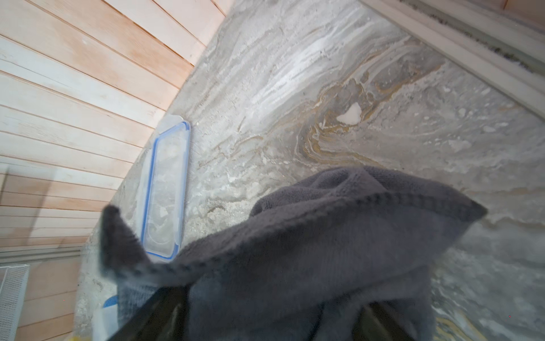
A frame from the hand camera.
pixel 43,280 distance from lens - 71.7 centimeters
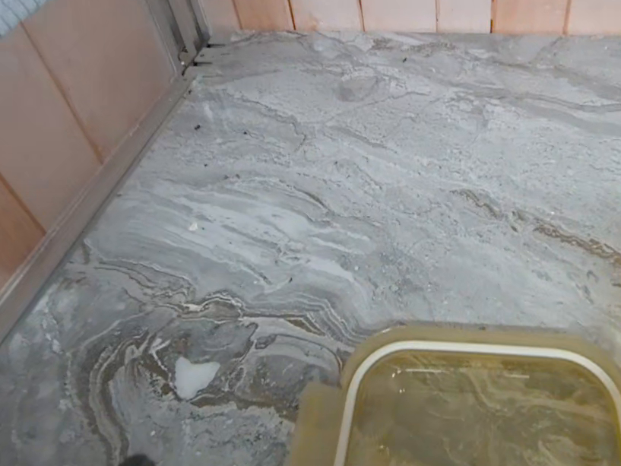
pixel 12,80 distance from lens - 34.9 centimeters
